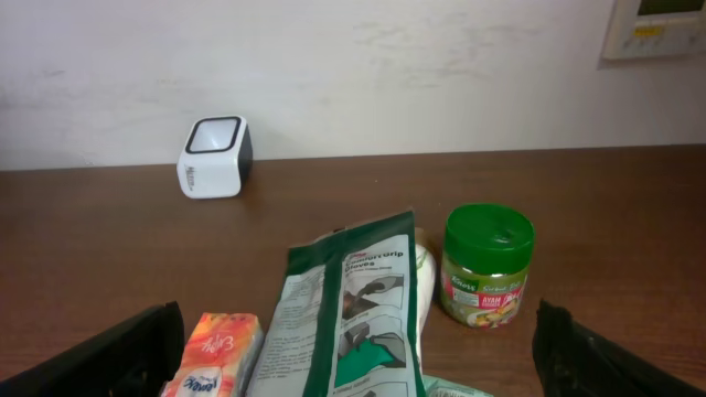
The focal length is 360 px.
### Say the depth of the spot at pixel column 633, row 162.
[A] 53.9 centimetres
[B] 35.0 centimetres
[A]

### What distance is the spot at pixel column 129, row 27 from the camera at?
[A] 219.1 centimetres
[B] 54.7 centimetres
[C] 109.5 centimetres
[B]

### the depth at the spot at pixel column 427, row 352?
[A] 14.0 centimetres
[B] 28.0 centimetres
[B]

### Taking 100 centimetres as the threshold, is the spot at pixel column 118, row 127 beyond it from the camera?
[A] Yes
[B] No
[B]

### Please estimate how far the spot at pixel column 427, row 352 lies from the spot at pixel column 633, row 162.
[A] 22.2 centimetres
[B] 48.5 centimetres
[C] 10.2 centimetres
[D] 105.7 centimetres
[B]

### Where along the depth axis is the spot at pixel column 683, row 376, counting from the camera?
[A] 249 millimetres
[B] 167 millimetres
[A]

